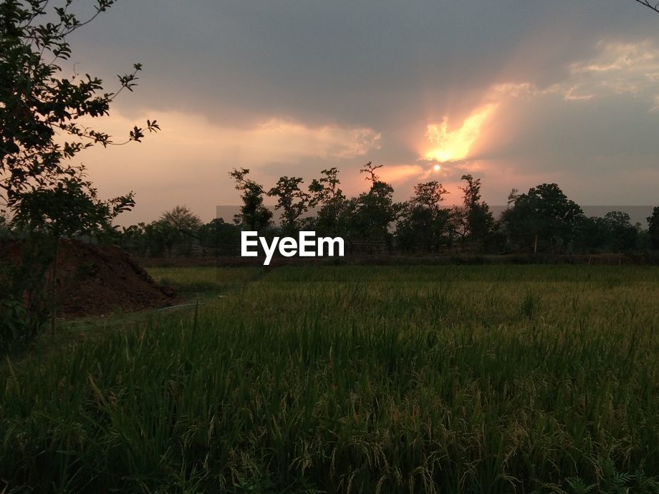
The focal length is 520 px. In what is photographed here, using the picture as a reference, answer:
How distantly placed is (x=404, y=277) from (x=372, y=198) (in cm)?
1605

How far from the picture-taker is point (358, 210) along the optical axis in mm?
30797

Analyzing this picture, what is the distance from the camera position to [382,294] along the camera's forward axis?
31.5 feet

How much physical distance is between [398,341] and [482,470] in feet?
6.30

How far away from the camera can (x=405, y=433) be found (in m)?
2.90

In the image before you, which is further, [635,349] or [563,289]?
[563,289]

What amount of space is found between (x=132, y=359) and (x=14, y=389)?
741 millimetres

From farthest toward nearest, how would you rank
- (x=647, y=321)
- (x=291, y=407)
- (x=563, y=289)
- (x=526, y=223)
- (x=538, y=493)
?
(x=526, y=223), (x=563, y=289), (x=647, y=321), (x=291, y=407), (x=538, y=493)

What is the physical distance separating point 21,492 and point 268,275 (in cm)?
1457

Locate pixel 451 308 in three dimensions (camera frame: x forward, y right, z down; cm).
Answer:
(782, 185, 93)

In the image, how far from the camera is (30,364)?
3941 mm

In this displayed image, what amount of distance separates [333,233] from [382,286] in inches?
626

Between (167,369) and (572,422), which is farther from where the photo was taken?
(167,369)

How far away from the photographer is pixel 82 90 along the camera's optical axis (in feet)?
20.3

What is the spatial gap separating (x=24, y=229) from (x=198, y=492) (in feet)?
17.1

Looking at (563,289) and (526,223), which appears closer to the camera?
(563,289)

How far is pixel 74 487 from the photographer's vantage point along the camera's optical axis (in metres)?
2.99

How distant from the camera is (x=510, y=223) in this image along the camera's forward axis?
44.8 m

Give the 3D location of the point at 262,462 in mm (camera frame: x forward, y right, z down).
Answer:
(2888, -361, 1179)

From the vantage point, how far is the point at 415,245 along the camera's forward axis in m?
30.8

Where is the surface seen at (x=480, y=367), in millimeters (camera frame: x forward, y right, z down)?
(4025, 1182, 938)

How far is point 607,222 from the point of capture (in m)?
52.2

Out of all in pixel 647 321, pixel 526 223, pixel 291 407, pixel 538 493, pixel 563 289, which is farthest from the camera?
pixel 526 223
